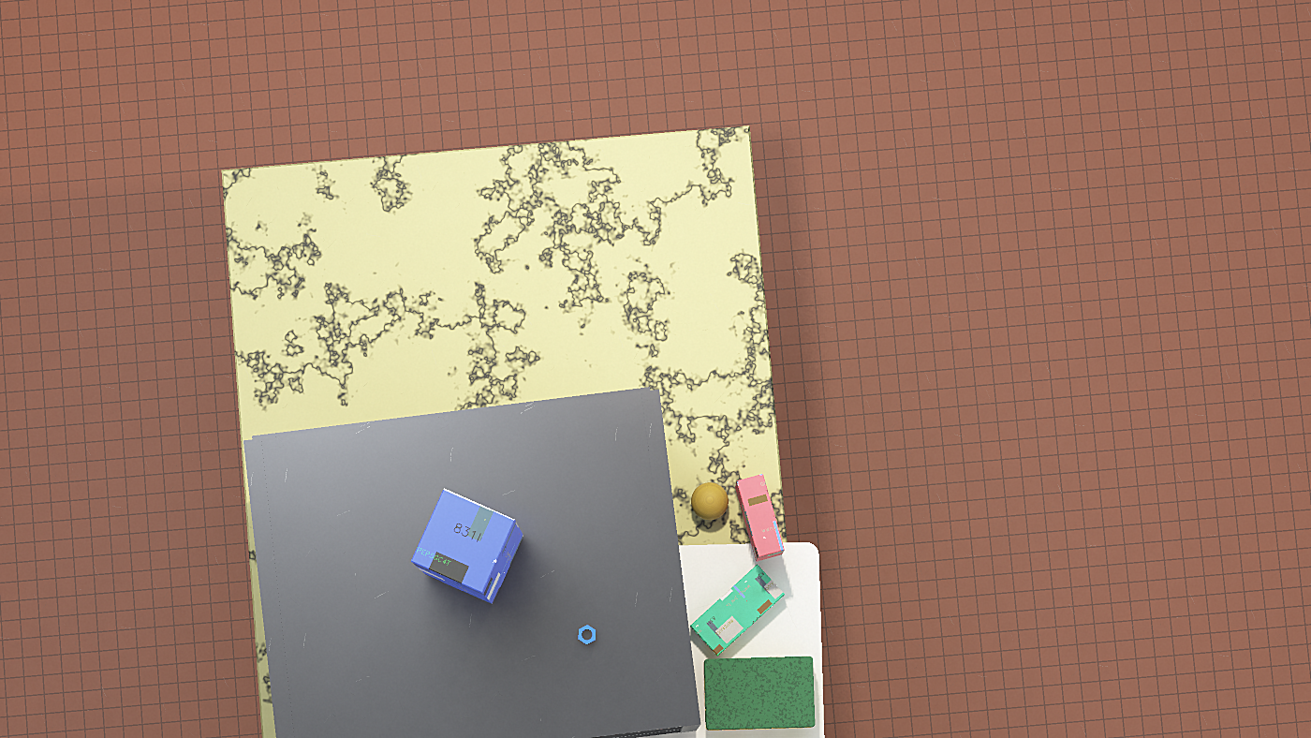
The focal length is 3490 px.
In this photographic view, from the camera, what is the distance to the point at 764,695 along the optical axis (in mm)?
3653

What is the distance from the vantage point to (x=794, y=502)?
4558mm

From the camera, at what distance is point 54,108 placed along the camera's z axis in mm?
4620

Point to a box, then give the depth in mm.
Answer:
(737,610), 3678 mm

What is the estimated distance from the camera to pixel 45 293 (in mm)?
4591

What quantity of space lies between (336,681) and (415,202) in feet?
2.181

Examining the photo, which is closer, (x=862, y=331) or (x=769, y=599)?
(x=769, y=599)

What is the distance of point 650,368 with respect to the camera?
146.86 inches

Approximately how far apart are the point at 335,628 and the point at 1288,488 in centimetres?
170.1

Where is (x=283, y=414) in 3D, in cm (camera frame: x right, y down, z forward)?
(-39.7, 4.8, 372.5)

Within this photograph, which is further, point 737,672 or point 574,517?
point 737,672

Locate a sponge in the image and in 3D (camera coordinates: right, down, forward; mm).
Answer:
(758, 693), at (108, 340, 3653)

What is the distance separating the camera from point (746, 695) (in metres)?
3.653

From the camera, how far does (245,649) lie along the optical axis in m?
4.536

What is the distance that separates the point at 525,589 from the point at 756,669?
0.439 meters

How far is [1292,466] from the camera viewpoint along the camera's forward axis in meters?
4.563

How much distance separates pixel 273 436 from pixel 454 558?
301 mm

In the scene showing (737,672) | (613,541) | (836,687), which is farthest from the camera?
(836,687)

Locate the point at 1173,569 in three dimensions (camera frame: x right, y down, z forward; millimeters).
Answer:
(676, 262, 4547)
